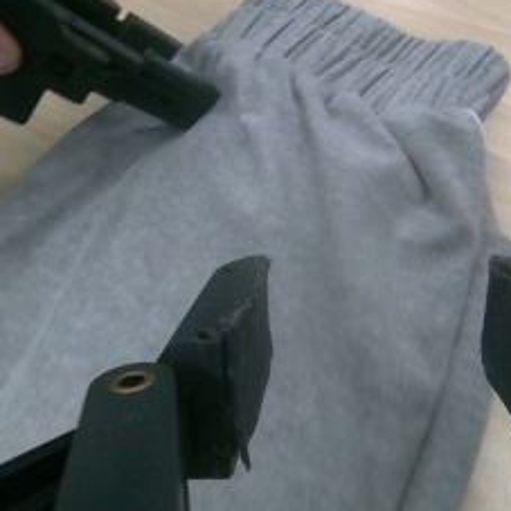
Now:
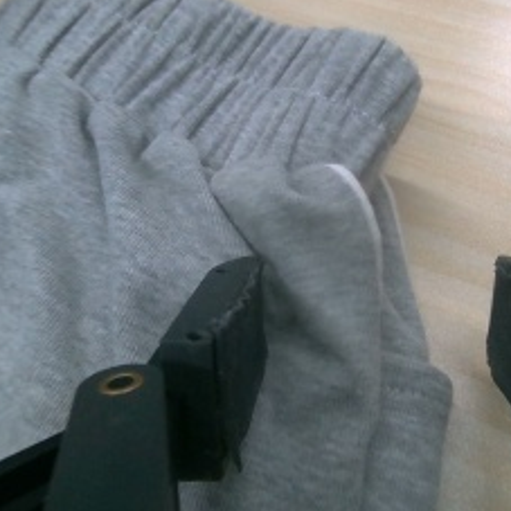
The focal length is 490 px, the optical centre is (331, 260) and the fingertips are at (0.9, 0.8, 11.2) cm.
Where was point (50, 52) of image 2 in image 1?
[270, 43]
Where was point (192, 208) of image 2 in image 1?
[367, 127]
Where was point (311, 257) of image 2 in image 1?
[448, 154]
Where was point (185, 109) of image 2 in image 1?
[356, 81]
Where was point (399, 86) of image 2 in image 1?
[499, 75]
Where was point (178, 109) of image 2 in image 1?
[351, 81]
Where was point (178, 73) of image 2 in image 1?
[352, 61]
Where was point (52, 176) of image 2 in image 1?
[271, 114]
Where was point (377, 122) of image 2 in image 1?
[484, 93]
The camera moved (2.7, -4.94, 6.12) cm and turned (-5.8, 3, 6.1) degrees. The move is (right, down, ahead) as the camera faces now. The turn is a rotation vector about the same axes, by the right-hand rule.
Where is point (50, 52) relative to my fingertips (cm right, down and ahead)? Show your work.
In image 1: (270, 43)
Lens distortion: small
Without the rotation = (270, 43) rotated by (5.8, -3, -6.1) degrees = (213, -12)
Disparity in x = 213 - 50 = 163 px
Pixels from centre = 213 - 331 = -118 px
Depth = (focal length * move right - pixels from centre * move ahead) / disparity = (490 * 2.7 - (-118) * 6.12) / 163 = (1323 - (-722.16)) / 163 = 2045.16 / 163 = 12.5 cm
Right of the camera = (x - centre x) * depth / focal length = (50 - 331) * 12.5 / 490 = -7.2 cm
Down from the camera = (y - centre y) * depth / focal length = (52 - 260) * 12.5 / 490 = -5.3 cm
From the fingertips = (right, down, depth) - fingertips = (-7.2, -5.3, 12.5) - (0.9, 0.8, 11.2) = (-8.1, -6.1, 1.3) cm
Is that point where the fingertips would close? no
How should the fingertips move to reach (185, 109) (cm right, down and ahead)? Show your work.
In image 1: (356, 81)
Lens distortion: small
Without the rotation = (356, 81) rotated by (5.8, -3, -6.1) degrees = (308, 22)
Disparity in x = 308 - 185 = 123 px
Pixels from centre = 308 - 331 = -23 px
Depth = (focal length * move right - pixels from centre * move ahead) / disparity = (490 * 2.7 - (-23) * 6.12) / 123 = (1323 - (-140.76)) / 123 = 1463.76 / 123 = 11.9 cm
Right of the camera = (x - centre x) * depth / focal length = (185 - 331) * 11.9 / 490 = -3.5 cm
Down from the camera = (y - centre y) * depth / focal length = (109 - 260) * 11.9 / 490 = -3.7 cm
From the fingertips = (right, down, depth) - fingertips = (-3.5, -3.7, 11.9) - (0.9, 0.8, 11.2) = (-4.4, -4.5, 0.7) cm
Is that point where the fingertips would close? no
